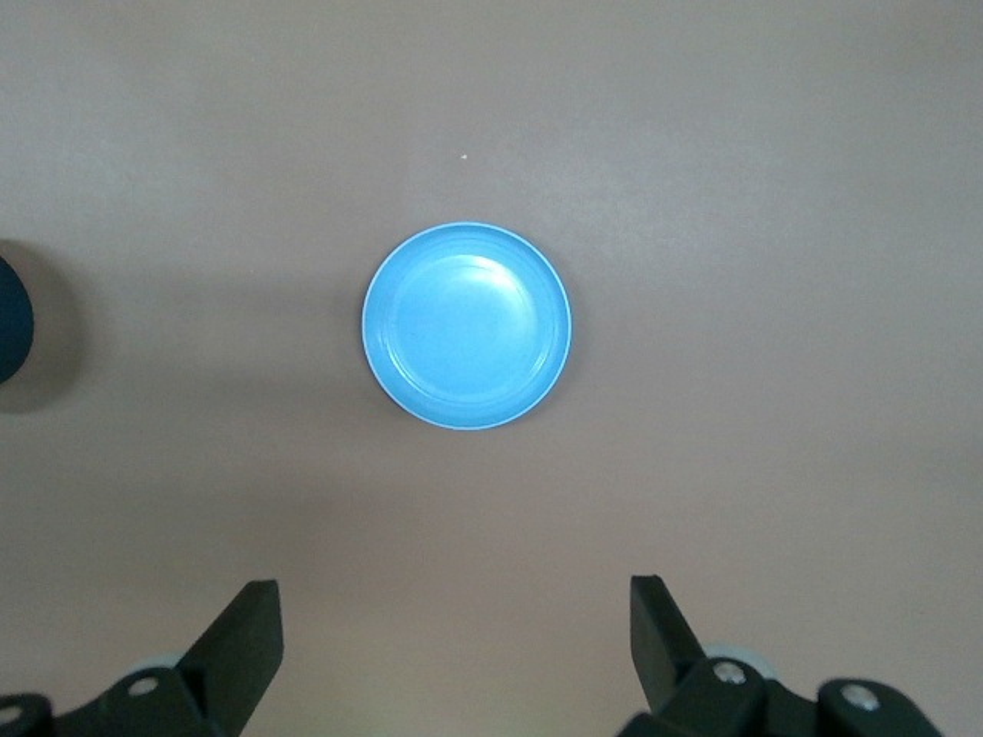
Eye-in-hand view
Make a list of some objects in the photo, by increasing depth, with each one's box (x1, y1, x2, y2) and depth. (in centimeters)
1. dark blue round object: [0, 258, 34, 384], 55.5 cm
2. blue plate: [362, 223, 571, 430], 57.6 cm

